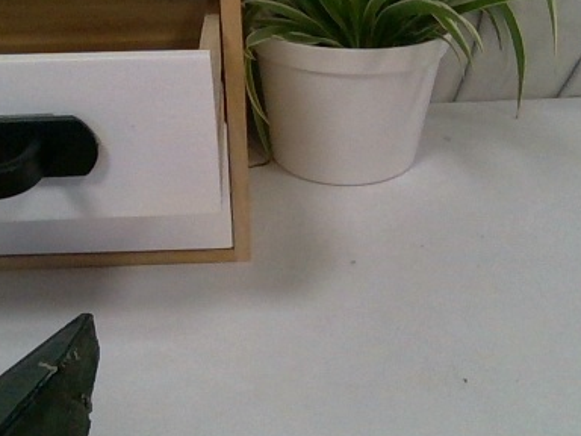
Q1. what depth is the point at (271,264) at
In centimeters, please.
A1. Approximately 44.6 cm.

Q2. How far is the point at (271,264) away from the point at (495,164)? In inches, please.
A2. Roughly 10.3 in in a straight line.

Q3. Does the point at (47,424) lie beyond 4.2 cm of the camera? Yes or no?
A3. yes

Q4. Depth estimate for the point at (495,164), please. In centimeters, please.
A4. Roughly 57.5 cm.

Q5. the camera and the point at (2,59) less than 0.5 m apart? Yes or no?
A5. yes

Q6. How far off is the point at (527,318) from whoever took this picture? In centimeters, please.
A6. The point at (527,318) sits about 39.9 cm away.

